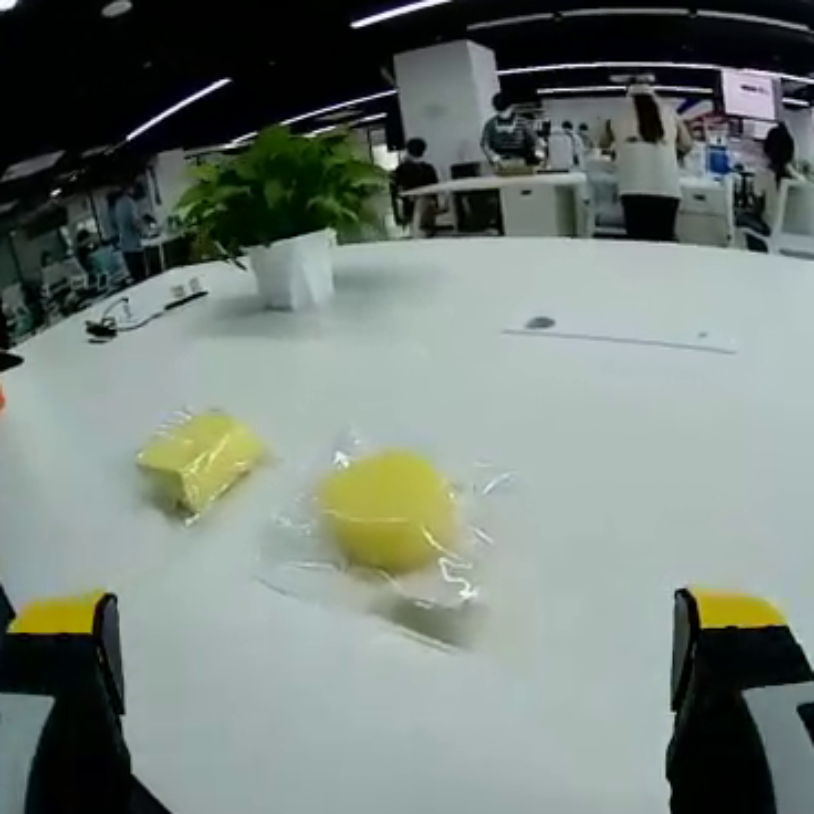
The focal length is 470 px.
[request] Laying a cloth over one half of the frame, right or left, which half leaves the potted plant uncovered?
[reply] right
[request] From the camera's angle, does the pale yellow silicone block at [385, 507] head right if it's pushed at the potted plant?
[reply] no
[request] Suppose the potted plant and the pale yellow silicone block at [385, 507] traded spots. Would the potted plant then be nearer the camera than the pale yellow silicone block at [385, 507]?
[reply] yes
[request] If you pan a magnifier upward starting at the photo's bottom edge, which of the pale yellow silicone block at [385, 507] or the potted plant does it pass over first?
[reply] the pale yellow silicone block
